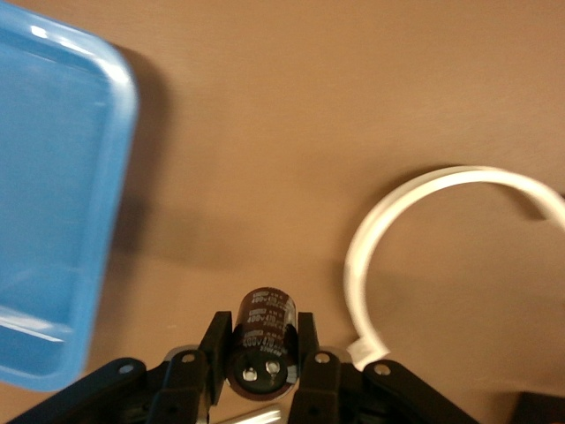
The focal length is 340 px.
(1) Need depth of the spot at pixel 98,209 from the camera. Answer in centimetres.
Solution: Roughly 22.3 centimetres.
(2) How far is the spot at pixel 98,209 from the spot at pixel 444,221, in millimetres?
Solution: Roughly 238 millimetres.
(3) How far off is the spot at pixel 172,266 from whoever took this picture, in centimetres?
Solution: Roughly 26.1 centimetres.
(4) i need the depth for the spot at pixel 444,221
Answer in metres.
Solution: Roughly 0.244 metres.
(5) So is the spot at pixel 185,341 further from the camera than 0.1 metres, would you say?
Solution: Yep.
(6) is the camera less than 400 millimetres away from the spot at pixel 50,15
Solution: Yep.
